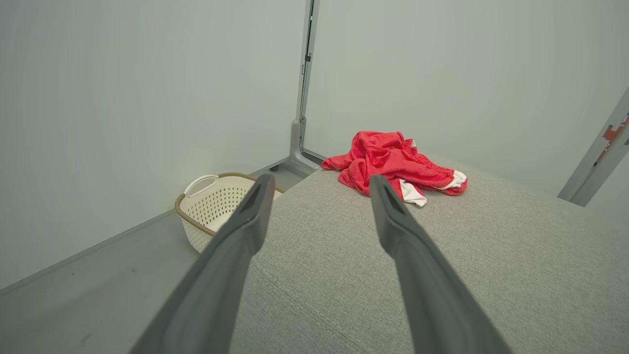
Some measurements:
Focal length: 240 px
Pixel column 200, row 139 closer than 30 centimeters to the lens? No.
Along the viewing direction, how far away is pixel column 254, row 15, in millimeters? I'd say 677 millimeters.
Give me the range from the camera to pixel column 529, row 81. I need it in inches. About 25.4 inches from the camera.
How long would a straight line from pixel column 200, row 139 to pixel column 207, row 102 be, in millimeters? Approximately 105 millimeters.
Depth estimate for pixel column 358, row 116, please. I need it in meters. Maybe 0.969 meters.
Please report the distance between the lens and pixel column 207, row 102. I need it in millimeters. Around 647 millimeters.
